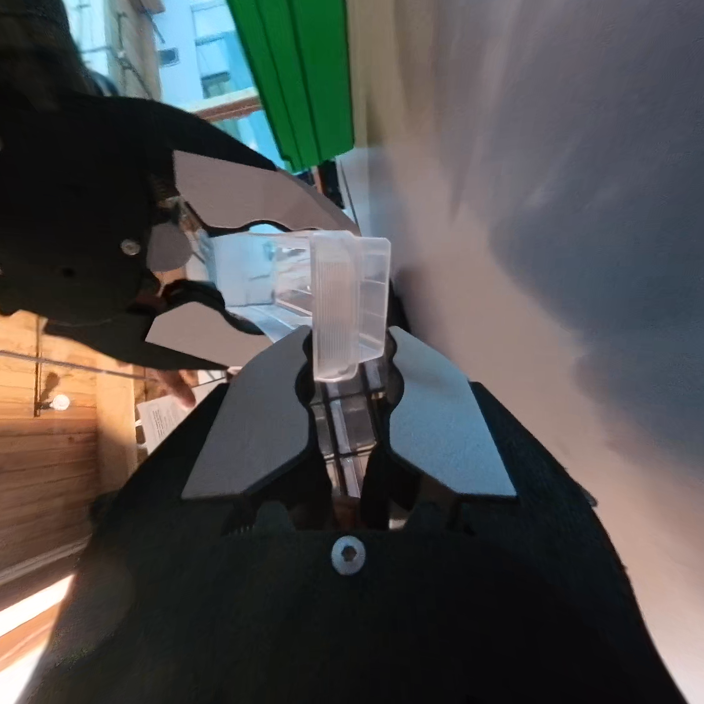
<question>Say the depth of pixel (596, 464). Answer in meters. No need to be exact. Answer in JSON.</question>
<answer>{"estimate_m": 0.09}</answer>
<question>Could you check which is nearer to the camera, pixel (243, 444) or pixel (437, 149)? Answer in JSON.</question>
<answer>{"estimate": "pixel (243, 444)"}</answer>
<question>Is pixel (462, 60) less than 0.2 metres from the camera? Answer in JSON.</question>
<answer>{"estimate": true}</answer>
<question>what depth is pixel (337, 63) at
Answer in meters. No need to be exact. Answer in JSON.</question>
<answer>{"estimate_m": 0.31}</answer>
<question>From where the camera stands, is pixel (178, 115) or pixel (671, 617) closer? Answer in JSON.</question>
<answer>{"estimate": "pixel (671, 617)"}</answer>
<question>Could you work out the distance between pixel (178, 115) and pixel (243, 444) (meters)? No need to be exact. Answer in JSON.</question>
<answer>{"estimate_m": 0.12}</answer>
